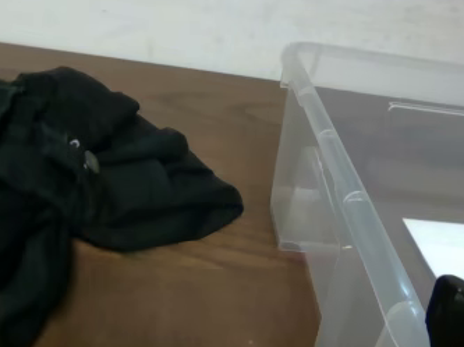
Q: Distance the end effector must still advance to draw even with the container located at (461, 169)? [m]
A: Close to 0.279 meters.
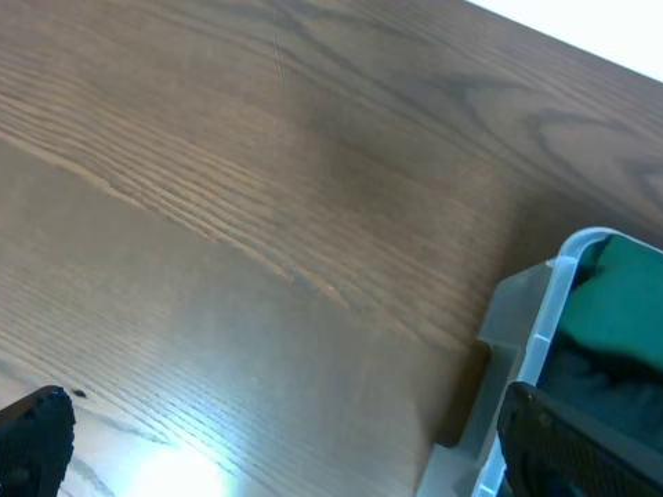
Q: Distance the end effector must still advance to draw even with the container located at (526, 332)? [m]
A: Close to 0.181 meters.
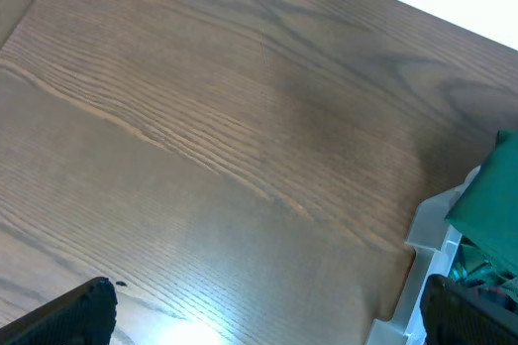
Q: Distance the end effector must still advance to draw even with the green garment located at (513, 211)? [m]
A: Close to 0.173 meters.
